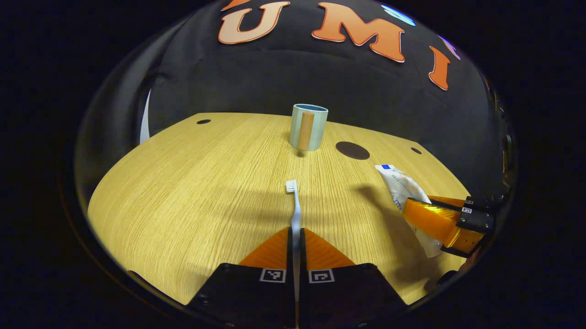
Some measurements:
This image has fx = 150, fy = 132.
<question>What depth does the camera see the toothbrush located at 296,218 at? Report lengths in centimetres.</question>
<answer>17 centimetres.</answer>
<question>Camera-to-point at 335,125 range? Report lengths in centimetres.</question>
<answer>53 centimetres.</answer>
<question>Give me the range from the camera to the point at 235,81. Report lengths in centimetres.</question>
<answer>47 centimetres.</answer>
<question>Need depth of the point at 281,209 from the camera. Report lengths in centimetres.</question>
<answer>19 centimetres.</answer>
<question>Out of the point at 253,92 and the point at 298,180, which is closer in?</question>
<answer>The point at 298,180.</answer>
